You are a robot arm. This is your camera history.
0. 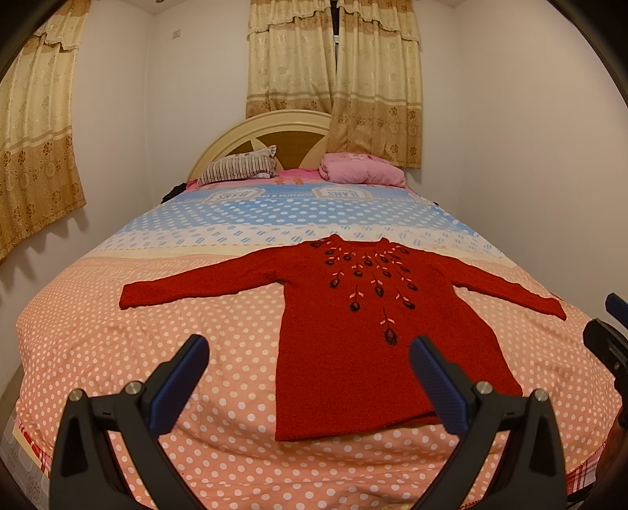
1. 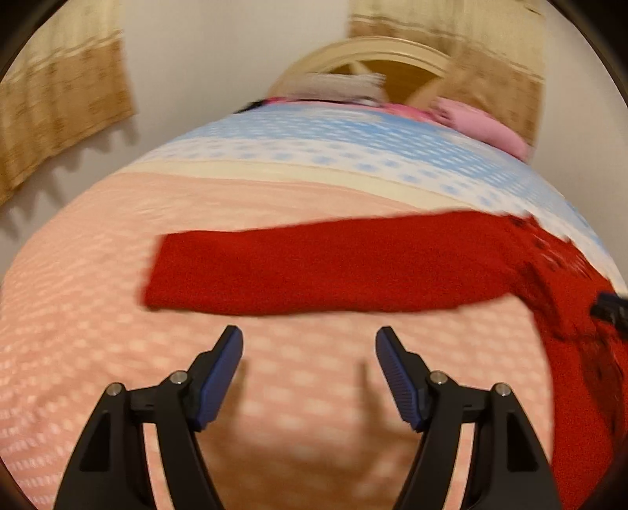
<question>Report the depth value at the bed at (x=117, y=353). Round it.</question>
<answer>~13 cm</answer>
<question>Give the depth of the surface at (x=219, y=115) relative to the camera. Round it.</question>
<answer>~173 cm</answer>
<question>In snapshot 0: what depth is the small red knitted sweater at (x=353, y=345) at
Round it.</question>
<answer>~33 cm</answer>
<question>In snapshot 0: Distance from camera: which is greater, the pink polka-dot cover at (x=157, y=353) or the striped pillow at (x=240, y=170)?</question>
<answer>the striped pillow</answer>
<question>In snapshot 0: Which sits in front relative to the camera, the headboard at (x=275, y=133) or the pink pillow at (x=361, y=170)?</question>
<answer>the pink pillow</answer>
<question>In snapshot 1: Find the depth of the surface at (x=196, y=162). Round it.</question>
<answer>~40 cm</answer>
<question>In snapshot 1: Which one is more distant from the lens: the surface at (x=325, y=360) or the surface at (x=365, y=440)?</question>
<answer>the surface at (x=325, y=360)</answer>
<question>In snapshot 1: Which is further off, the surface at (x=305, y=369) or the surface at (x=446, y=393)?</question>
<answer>the surface at (x=305, y=369)</answer>
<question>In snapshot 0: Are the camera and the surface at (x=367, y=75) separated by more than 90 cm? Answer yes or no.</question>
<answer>yes</answer>
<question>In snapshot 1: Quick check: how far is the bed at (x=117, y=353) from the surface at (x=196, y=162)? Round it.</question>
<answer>~39 cm</answer>
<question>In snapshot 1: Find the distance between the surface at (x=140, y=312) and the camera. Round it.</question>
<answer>~16 cm</answer>
